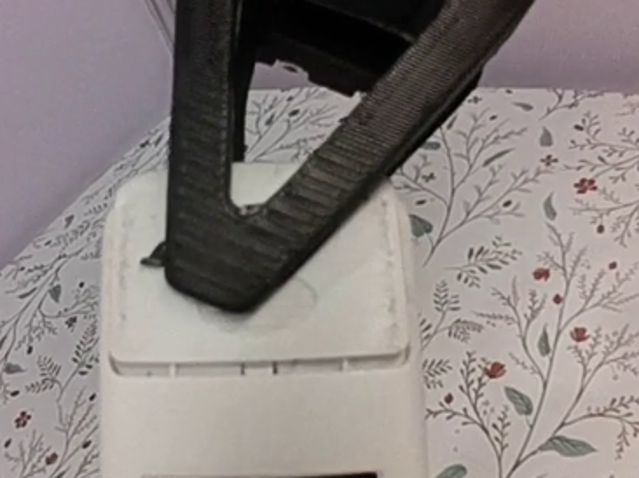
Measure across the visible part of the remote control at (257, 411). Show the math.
Physical size ~ 5.2 cm
Edge pixels: (100, 411), (423, 411)
Size in the image = 423 - 100 = 323 px
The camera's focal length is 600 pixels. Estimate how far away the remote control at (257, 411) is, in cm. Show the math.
Distance = focal length * physical size / size in the image = 600 * 5.2 / 323 = 9.7 cm
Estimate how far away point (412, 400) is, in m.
0.090
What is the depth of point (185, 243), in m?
0.093
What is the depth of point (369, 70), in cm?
12.2
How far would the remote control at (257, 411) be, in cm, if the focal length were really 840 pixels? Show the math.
Distance = focal length * physical size / size in the image = 840 * 5.2 / 323 = 13.5 cm
